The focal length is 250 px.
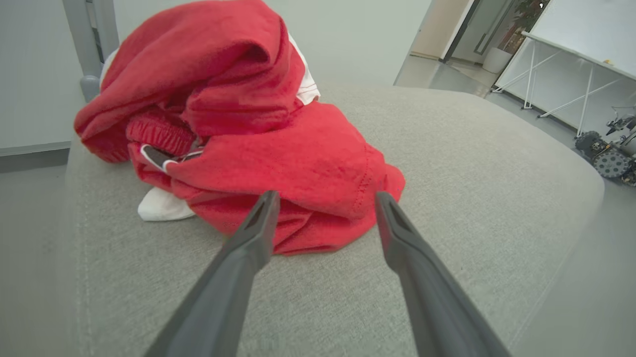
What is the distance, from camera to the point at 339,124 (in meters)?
0.193

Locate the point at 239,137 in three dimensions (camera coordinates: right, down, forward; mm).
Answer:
(-48, -25, 153)

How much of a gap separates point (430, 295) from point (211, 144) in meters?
0.141

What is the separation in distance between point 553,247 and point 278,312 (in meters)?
0.345

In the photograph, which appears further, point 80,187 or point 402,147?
point 402,147

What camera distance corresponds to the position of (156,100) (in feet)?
0.512

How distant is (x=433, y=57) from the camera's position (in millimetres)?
3696

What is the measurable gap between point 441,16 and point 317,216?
164.60 inches

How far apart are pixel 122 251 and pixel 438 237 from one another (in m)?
0.271

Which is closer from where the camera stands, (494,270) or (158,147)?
(158,147)

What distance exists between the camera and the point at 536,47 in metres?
2.887

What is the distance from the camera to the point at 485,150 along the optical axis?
44.7 centimetres

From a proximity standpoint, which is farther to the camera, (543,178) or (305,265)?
(543,178)

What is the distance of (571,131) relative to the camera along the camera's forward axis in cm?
275.8

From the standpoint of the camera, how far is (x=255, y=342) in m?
0.143

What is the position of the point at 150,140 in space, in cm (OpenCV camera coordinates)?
(-11.5, -2.6, 16.7)

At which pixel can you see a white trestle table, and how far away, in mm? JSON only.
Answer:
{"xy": [583, 55], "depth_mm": 2492}

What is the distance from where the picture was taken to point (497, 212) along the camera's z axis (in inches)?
11.98
